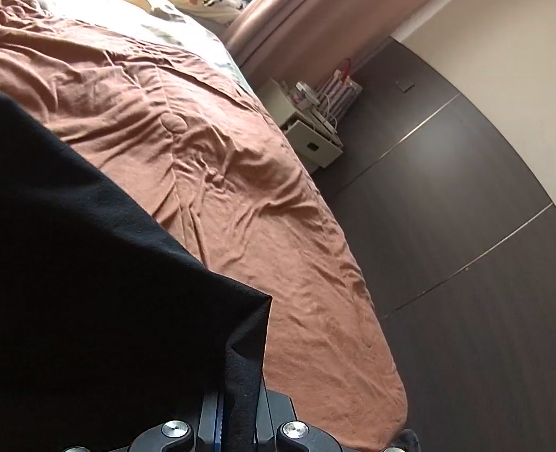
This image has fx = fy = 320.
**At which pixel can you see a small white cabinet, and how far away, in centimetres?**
(310,132), 159.2 cm

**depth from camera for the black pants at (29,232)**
9.6 cm or so.

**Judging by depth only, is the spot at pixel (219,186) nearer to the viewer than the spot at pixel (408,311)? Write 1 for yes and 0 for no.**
1

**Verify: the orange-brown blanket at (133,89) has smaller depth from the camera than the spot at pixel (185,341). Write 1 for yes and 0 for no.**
0

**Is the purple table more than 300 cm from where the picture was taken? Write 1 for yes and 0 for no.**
I can't tell, because I don't see any purple table.

